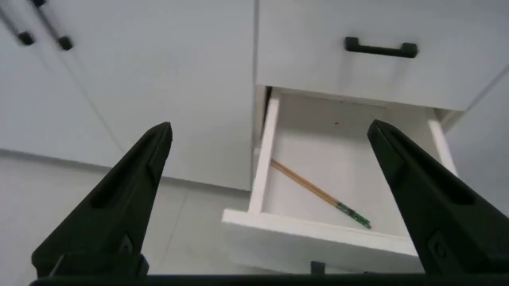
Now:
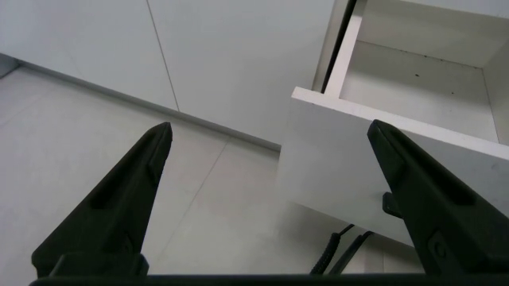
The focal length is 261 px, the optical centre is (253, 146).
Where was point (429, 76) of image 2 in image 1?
[346, 121]
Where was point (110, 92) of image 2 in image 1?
[58, 158]
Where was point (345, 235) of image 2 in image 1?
hidden
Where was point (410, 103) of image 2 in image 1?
[333, 151]
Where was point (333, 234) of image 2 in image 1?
hidden
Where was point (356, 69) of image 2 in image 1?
[285, 126]
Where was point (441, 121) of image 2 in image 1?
[359, 164]
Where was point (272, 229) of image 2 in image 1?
[241, 268]
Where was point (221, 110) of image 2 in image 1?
[175, 168]
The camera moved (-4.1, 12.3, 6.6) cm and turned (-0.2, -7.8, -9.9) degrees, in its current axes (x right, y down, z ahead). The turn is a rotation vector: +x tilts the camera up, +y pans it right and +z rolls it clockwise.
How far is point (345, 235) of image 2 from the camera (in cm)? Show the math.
Match in image 1: hidden, so can't triangulate
Depth ≈ 61.6 cm
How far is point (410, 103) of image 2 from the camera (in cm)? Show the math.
Match in image 1: (333, 151)
Lens distortion: small
With the camera's turn undone = (333, 151) rotated by (0.2, 7.8, 9.9) degrees = (371, 168)
Shift in y = 168 − 103 = 65 px
Pixels from centre = 168 − 146 = 22 px
Depth = (focal length × move down − pixels from centre × move ahead) ÷ shift = (261 × 12.3 − 22 × 6.6) ÷ 65 = (3210.3 − 145.2) ÷ 65 = 3065.1 ÷ 65 = 47.2 cm
